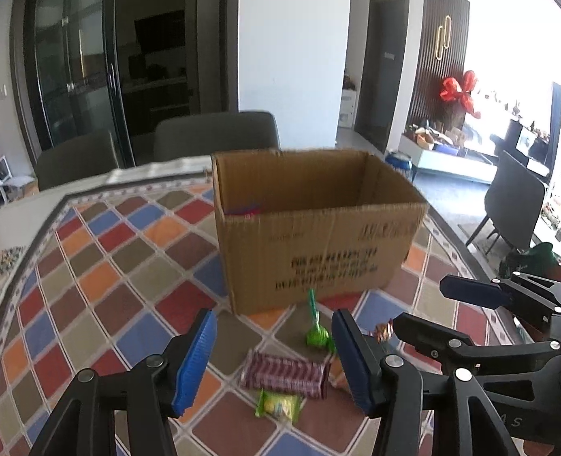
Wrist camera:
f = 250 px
real distance the striped purple packet at column 284, row 373 to point column 449, row 129 = 289.9 centimetres
the patterned bench at column 86, row 266 distance from viewpoint = 33.5 centimetres
the patterned bench at column 86, row 266 distance from point column 385, row 250 = 46.7 centimetres
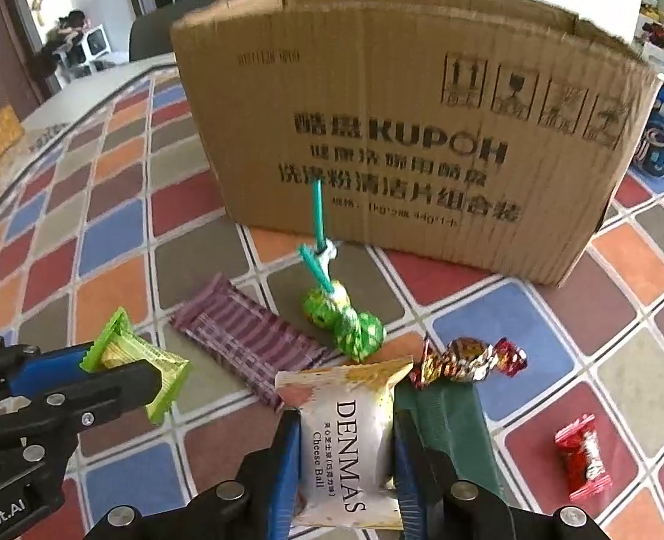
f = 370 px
real distance the small red candy at column 584, row 457 to the dark green packet at column 452, row 424 = 7.0 centimetres
the small red candy at column 584, row 457 distance from viewpoint = 12.7 centimetres
the gold-red wrapped candy at column 470, row 361 distance from the open cardboard box at column 413, row 153 = 10.0 centimetres
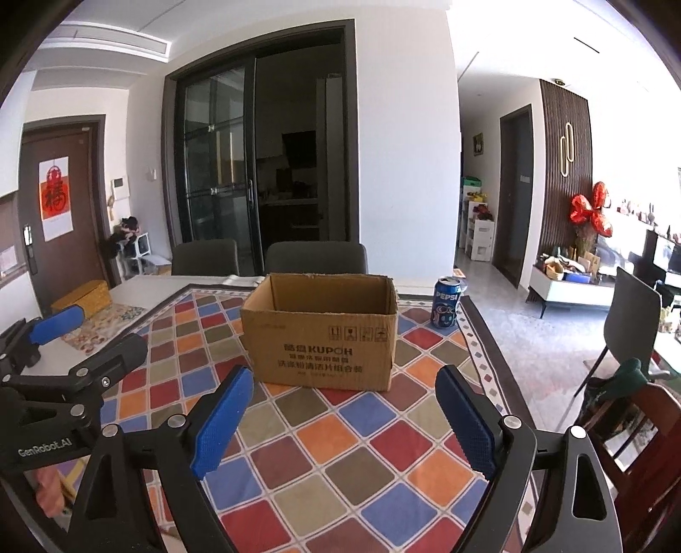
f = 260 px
real distance the table at column 141, row 294 to point column 385, row 133 = 144.3 centimetres
the open KUPOH cardboard box at column 319, row 336 distance from viewpoint = 36.7 centimetres
the open KUPOH cardboard box at column 319, row 336 distance from the Pepsi can at column 446, row 302 = 31.6 centimetres
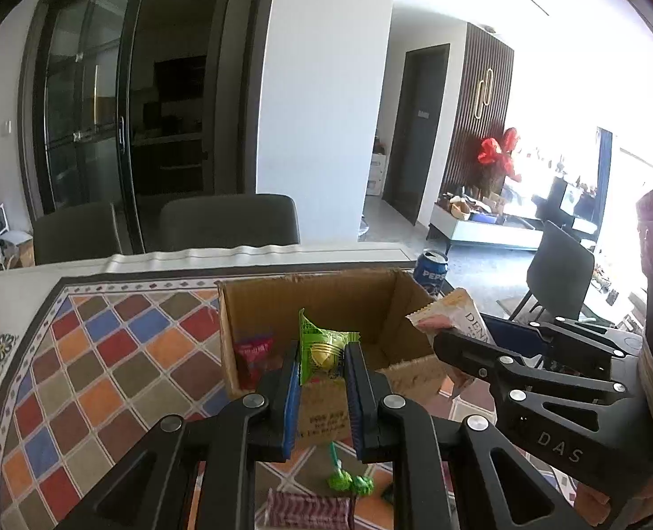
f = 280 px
real distance the maroon striped packet at column 309, row 510 to the green snack packet at column 324, row 354 = 23.2 centimetres
the maroon striped packet at column 309, row 510 distance from viewpoint = 19.8 centimetres
point column 531, row 379 distance from the red packet at column 253, row 356 = 30.3 centimetres
